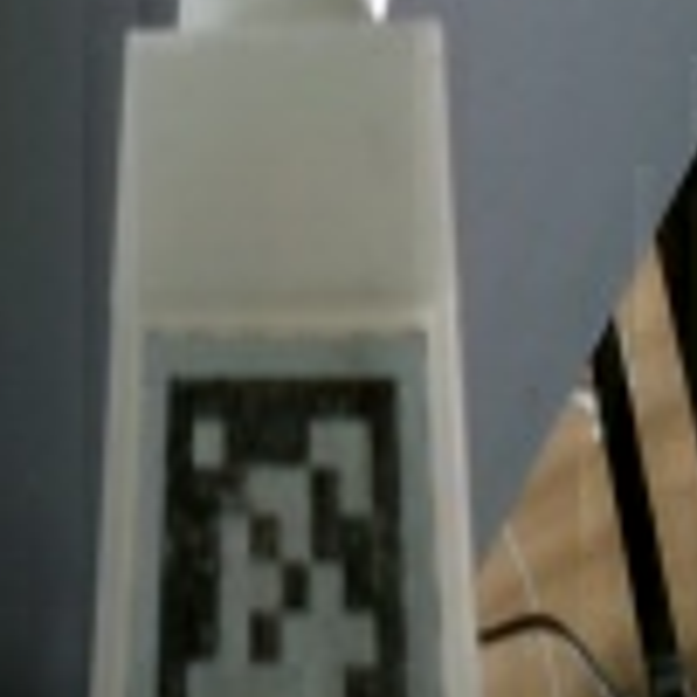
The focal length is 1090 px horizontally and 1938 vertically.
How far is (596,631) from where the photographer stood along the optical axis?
7.124ft

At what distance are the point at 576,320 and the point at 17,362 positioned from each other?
0.171m

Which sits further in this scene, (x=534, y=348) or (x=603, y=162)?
(x=534, y=348)

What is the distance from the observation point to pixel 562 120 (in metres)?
0.302

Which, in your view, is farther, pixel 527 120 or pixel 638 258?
pixel 638 258

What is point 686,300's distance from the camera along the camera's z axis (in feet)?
4.645

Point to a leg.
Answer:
[286,424]

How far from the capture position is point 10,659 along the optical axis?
406 mm

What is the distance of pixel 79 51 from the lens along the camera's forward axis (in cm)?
26.3

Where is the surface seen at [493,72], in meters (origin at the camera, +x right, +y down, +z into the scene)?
(0.037, -0.040, 0.289)

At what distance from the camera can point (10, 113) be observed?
0.270 metres

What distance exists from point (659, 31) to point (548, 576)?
1824 millimetres

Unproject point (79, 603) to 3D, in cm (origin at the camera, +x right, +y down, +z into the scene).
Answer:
(-9.9, 5.3, 39.3)

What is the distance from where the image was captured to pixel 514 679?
2065mm

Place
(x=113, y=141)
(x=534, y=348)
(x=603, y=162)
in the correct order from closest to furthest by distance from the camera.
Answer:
(x=113, y=141), (x=603, y=162), (x=534, y=348)

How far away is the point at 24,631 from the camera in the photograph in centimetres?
39.8

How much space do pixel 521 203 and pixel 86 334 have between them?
12.8cm

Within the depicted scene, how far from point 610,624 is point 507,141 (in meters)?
1.952
